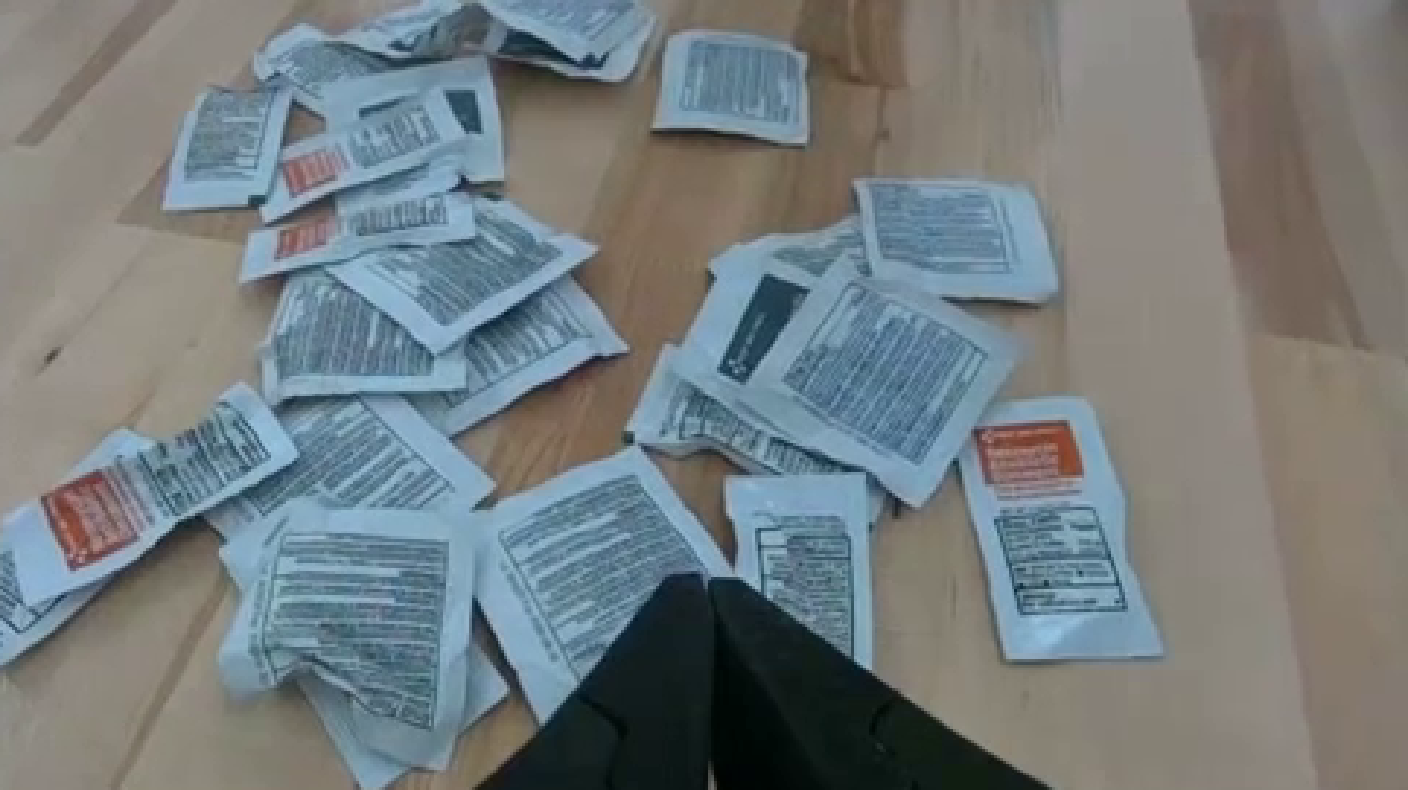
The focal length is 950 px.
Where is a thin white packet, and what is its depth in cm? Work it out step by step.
Pixel: (593, 534)
Endpoints: (496, 631), (673, 493)
Size in pixels = √((673 - 496)² + (631 - 493)²) = 224 px
Physical size ≈ 4.9 cm
Distance from the camera = focal length · physical size / size in pixels = 950 · 4.9 / 224 = 20.8 cm
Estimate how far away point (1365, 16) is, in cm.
32.3
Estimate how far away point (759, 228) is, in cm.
26.4
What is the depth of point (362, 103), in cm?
29.2
